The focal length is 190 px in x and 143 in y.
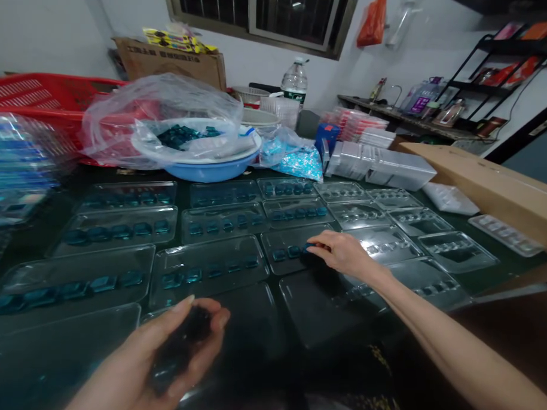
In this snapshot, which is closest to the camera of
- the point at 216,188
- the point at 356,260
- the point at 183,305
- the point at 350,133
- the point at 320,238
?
the point at 183,305

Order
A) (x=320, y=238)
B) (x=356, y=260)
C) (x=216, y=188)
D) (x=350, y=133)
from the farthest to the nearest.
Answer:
(x=350, y=133)
(x=216, y=188)
(x=320, y=238)
(x=356, y=260)

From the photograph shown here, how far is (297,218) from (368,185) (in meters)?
0.337

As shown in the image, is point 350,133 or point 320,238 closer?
point 320,238

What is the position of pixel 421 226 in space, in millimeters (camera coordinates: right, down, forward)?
(369, 73, 427)

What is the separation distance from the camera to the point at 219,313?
0.652ft

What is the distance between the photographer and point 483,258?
1.186 feet

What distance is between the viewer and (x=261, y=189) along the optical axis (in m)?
0.504

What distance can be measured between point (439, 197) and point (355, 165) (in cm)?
29.5

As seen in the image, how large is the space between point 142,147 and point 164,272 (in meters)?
0.291

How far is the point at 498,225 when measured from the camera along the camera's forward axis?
45.1 cm

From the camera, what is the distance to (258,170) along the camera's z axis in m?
0.593

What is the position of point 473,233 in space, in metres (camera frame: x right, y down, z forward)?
(0.518, 0.101, 0.423)

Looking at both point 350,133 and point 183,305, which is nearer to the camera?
point 183,305

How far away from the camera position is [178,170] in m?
0.489

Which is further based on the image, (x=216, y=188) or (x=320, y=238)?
(x=216, y=188)

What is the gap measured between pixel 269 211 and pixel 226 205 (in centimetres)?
9.7

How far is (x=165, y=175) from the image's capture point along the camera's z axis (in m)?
0.525

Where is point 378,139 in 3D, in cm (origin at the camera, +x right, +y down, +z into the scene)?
(37.3, -31.0, 60.7)

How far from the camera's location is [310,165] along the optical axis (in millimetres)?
562

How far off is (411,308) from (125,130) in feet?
1.871

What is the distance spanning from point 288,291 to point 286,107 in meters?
0.897

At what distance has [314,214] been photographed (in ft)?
1.437
